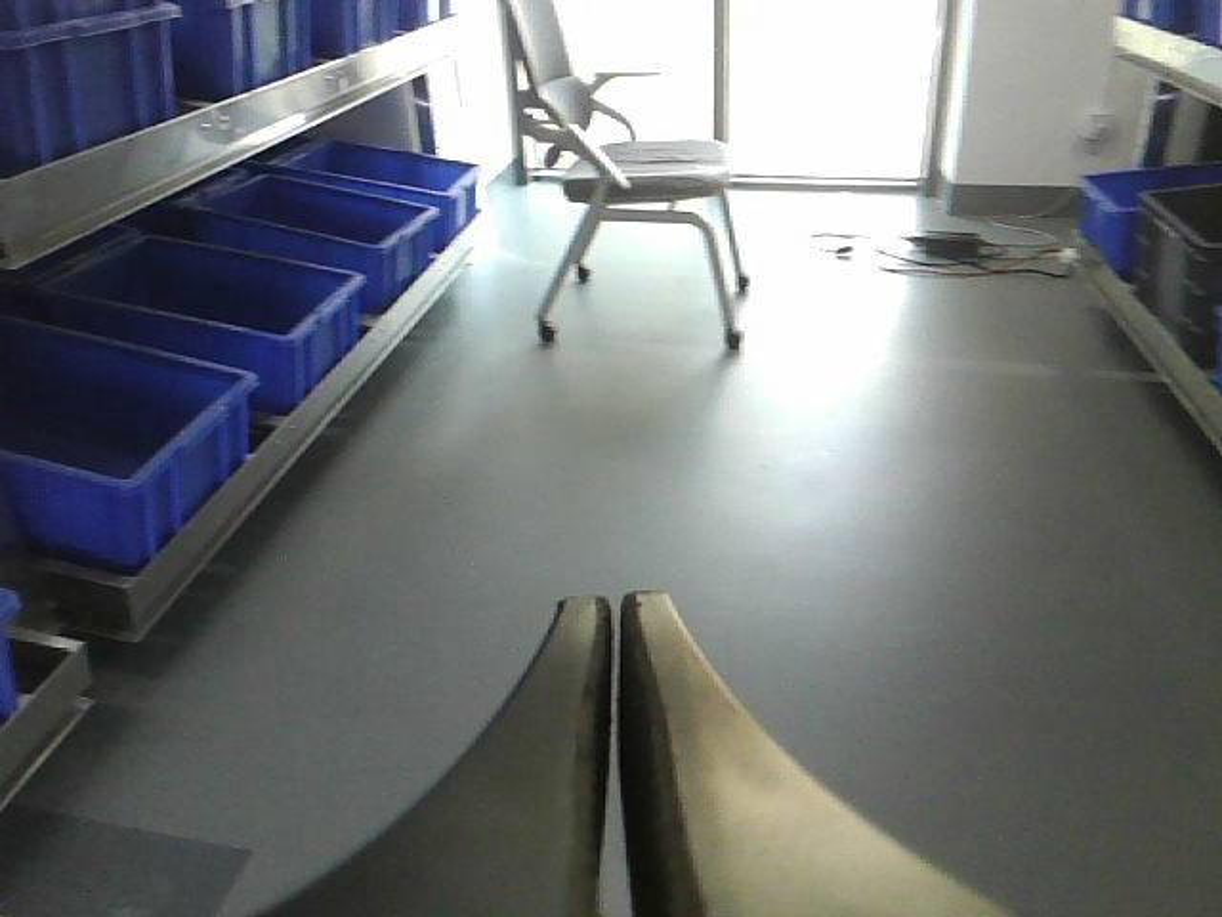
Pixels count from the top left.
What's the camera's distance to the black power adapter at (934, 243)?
~3197mm

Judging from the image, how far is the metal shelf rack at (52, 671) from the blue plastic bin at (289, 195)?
~1470mm

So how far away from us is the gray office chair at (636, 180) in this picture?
~2451mm

